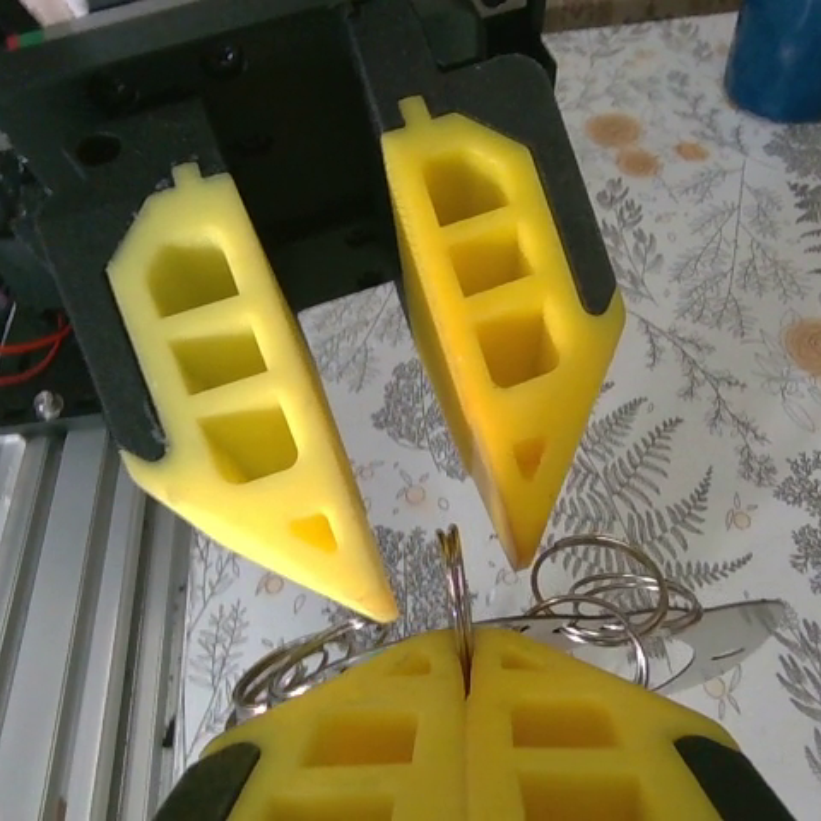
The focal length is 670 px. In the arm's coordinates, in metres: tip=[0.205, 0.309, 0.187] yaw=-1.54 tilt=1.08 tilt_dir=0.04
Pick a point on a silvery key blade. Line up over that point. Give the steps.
Silvery key blade: pixel (734, 633)
Going straight down, the gripper lands at: (472, 808)
Error right in the picture ≈ 0.103 m
Error up in the picture ≈ 0.057 m
Picture right, in the arm's axes = (cos(yaw), sin(yaw)) = (cos(-1.54), sin(-1.54)) = (0.031, -1.000)
Picture up, in the arm's axes = (-sin(yaw), cos(yaw)) = (1.000, 0.031)
Move = error right × picture right + error up × picture up = 0.103 × (0.031, -1.000) + 0.057 × (1.000, 0.031) = (0.060, -0.101) m
Goal = tip + move = (0.205, 0.309) + (0.060, -0.101) = (0.265, 0.208) m
Length of the move = √(0.060² + (-0.101)²) = 0.117 m
Lined up before the move (within 0.02 m)? 0.117 ≥ 0.02, so no
